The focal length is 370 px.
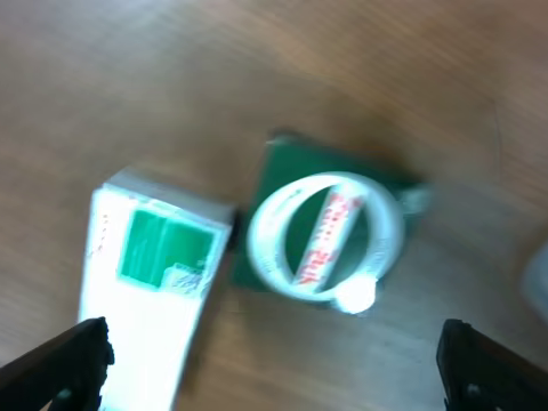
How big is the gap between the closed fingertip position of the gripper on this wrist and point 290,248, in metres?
0.053

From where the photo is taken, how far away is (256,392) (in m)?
0.211

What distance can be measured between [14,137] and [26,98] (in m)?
0.018

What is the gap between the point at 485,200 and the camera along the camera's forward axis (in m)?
0.162

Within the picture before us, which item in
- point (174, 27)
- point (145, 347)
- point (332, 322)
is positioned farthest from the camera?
point (332, 322)

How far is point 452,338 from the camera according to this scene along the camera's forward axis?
0.288 feet

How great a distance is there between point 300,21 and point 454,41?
2.31 inches

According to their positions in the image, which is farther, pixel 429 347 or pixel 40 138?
pixel 429 347

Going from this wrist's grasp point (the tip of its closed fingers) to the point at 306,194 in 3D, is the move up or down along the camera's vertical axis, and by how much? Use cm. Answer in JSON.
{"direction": "up", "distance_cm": 3.8}

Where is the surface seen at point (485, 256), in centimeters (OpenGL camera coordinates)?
(10.0, -2.4, -17.3)

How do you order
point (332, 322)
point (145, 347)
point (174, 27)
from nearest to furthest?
point (174, 27) → point (145, 347) → point (332, 322)

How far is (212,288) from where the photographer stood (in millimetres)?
184

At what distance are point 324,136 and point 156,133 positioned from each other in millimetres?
69

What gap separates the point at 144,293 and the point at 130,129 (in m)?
0.068

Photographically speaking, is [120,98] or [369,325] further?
[369,325]

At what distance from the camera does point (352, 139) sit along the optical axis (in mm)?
153

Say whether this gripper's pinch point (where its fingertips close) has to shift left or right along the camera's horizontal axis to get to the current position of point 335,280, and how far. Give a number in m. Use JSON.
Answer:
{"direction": "right", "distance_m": 0.025}

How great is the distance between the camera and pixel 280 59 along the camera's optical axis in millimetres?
142

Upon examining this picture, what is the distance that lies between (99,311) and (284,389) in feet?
0.370

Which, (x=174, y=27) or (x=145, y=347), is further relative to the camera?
(x=145, y=347)

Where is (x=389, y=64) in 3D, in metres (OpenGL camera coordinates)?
(0.044, 0.054, -0.142)

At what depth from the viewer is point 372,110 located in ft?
0.487

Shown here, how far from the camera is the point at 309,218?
0.456ft

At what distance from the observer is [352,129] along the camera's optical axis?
151mm

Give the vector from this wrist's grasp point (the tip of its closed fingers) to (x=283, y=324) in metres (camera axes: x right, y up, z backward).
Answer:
(0.005, -0.028, -0.096)

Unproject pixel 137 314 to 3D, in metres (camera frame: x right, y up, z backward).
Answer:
(-0.058, -0.046, -0.158)

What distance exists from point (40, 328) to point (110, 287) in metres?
0.077
